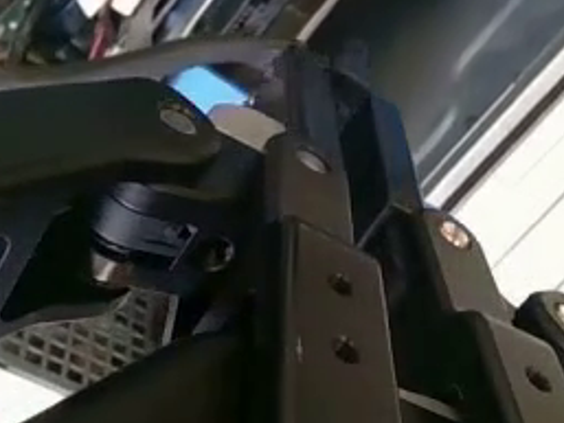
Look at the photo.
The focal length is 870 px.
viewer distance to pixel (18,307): 0.10 meters.
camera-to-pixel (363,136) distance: 0.15 meters.
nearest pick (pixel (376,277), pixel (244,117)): Pixel (376,277).
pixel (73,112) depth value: 0.10 meters.
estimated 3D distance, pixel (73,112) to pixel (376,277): 0.04 meters.
